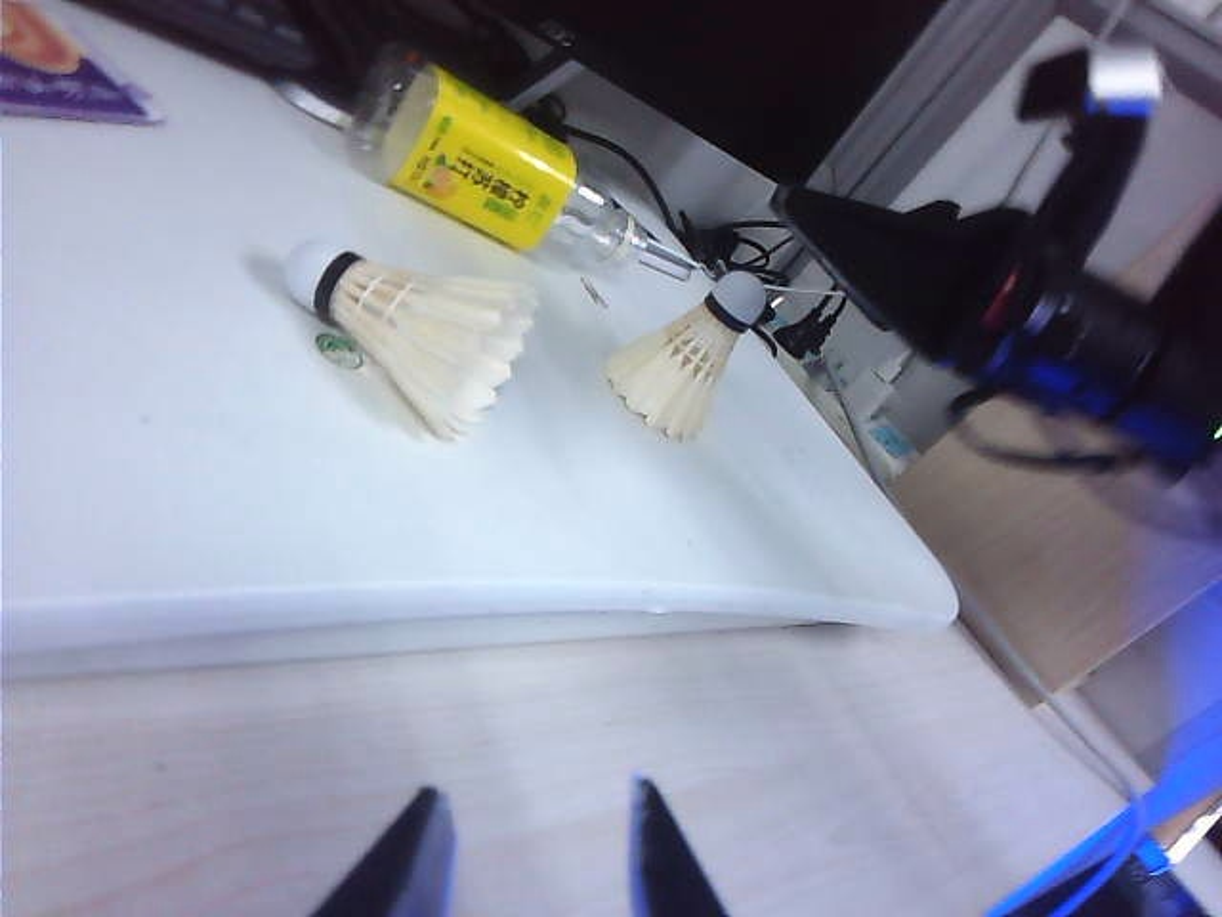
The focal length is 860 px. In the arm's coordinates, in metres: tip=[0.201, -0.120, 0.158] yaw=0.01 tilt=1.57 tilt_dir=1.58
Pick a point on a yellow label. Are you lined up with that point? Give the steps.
Yellow label: at (482, 163)
Where the gripper would land if it went straight down: below the picture
Offset right in the picture ≈ -0.055 m
Offset up in the picture ≈ 0.393 m
Picture right, in the arm's axes = (cos(yaw), sin(yaw)) = (cos(0.01), sin(0.01)) = (1.000, 0.010)
Picture up, in the arm's axes = (-sin(yaw), cos(yaw)) = (-0.010, 1.000)
Move = offset right × picture right + offset up × picture up = -0.055 × (1.000, 0.010) + 0.393 × (-0.010, 1.000) = (-0.059, 0.392) m
Goal = tip + move = (0.201, -0.120) + (-0.059, 0.392) = (0.142, 0.272) m
Length of the move = √((-0.059)² + 0.392²) = 0.396 m
Lined up (within 0.02 m)? 0.396 ≥ 0.02, so no
